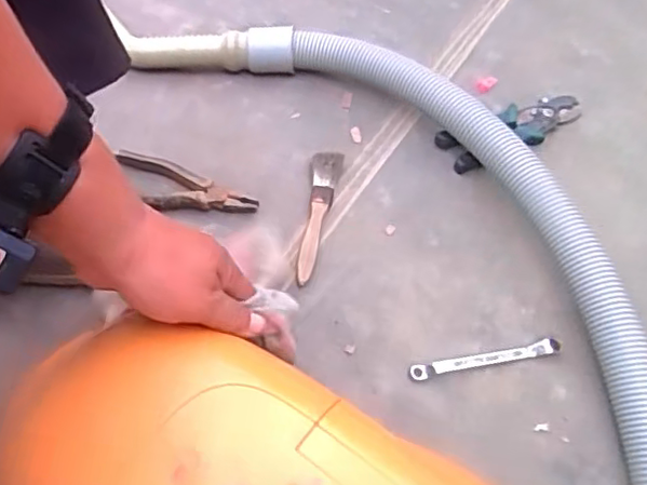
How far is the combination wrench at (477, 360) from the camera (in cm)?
58.4
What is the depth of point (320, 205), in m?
0.648
